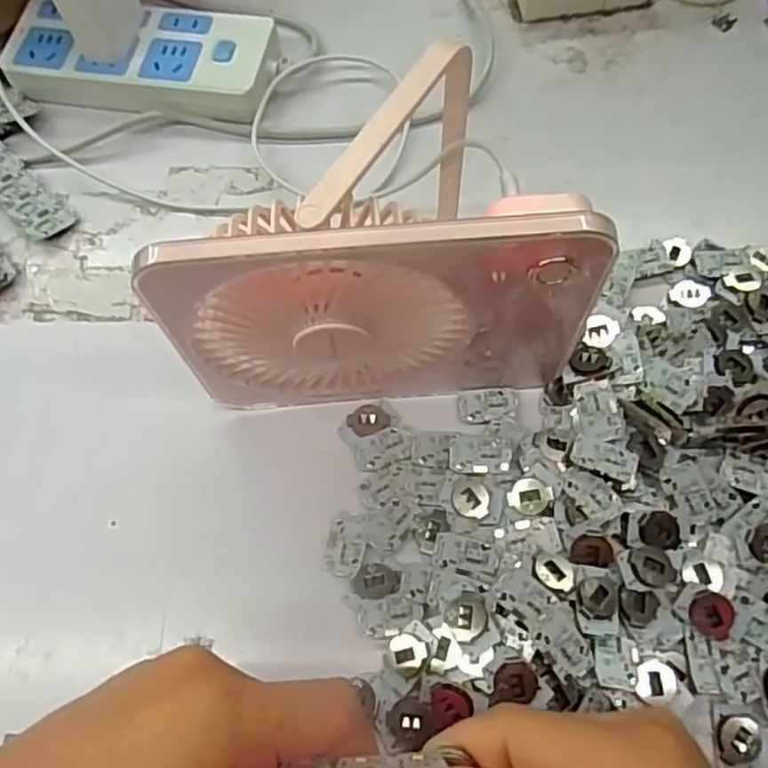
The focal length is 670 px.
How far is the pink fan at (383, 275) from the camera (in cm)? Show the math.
Endpoints: (136, 294), (472, 58)
True span ≈ 18.7 cm
Apparent span = sqrt((472 - 136)^2 + (294 - 58)^2) = 411 px
Distance = focal length * true span / apparent span = 670 * 18.7 / 411 = 30.5 cm
